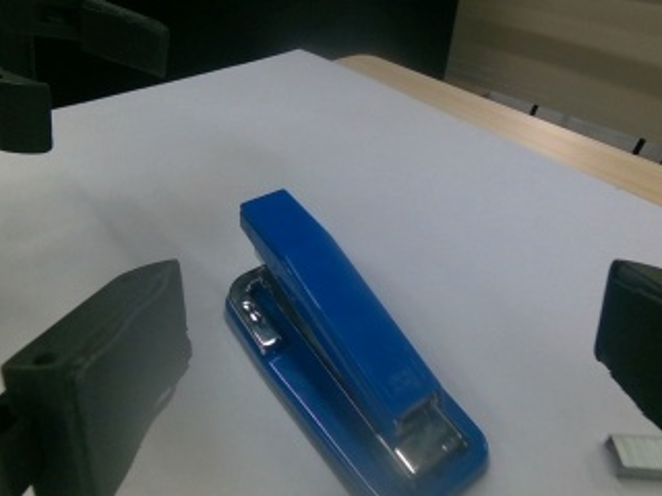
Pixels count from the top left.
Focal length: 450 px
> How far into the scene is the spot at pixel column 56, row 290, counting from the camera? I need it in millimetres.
The spot at pixel column 56, row 290 sits about 242 millimeters away.
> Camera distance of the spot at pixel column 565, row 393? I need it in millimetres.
Looks like 185 millimeters.
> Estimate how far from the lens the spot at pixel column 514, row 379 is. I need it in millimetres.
I'd say 191 millimeters.
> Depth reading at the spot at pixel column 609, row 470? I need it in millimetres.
That's 160 millimeters.
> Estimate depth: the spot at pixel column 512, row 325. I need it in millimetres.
Looks like 214 millimeters.
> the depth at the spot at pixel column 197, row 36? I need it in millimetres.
771 millimeters.
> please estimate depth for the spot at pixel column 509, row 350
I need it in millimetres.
Approximately 203 millimeters.
